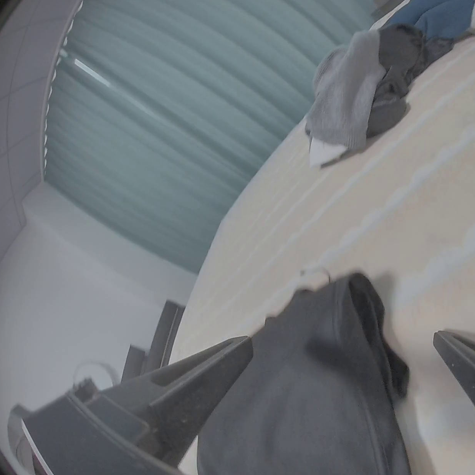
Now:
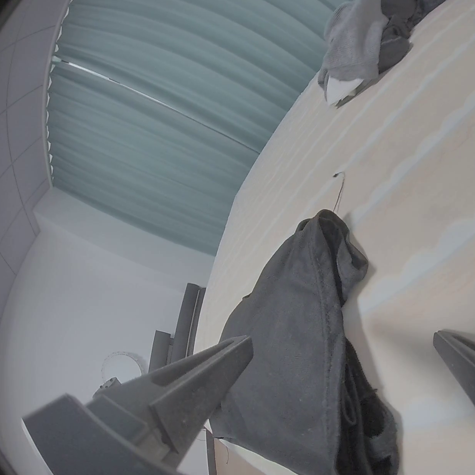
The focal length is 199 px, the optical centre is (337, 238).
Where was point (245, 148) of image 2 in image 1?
[235, 173]
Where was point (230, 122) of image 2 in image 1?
[223, 145]
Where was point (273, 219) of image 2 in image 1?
[245, 284]
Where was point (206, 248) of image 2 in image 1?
[189, 266]
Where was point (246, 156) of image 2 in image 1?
[236, 181]
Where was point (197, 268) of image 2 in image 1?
[178, 286]
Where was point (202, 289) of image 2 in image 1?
[181, 308]
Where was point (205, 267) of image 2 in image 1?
[186, 286]
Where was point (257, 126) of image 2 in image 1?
[249, 152]
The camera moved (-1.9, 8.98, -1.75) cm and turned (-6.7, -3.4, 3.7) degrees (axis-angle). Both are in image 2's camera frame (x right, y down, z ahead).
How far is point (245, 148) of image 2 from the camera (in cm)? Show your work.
Same point in image 1: (235, 173)
Lens distortion: too large to triangulate
Depth by eye ≈ 150.0 cm
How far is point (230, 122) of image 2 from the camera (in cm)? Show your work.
Same point in image 1: (223, 145)
Lens distortion: too large to triangulate
Depth by eye ≈ 131.2 cm
